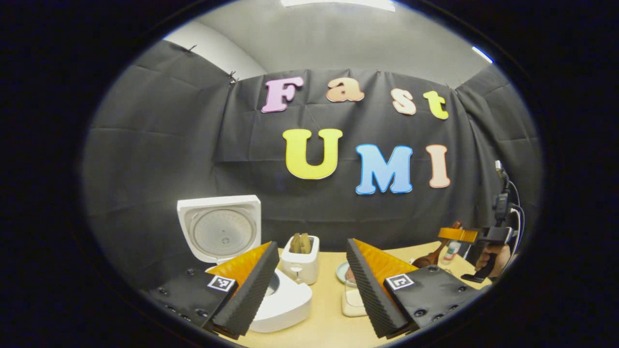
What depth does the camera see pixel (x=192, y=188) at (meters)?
Depth: 0.751 m.
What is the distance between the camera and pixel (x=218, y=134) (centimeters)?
The depth is 95.7 cm.
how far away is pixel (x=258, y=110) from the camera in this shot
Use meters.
Looks like 0.968 m.
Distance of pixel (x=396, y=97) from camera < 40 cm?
no
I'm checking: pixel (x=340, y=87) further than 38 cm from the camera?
yes
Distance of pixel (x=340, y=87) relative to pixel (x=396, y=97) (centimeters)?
Estimated: 39.4 cm.
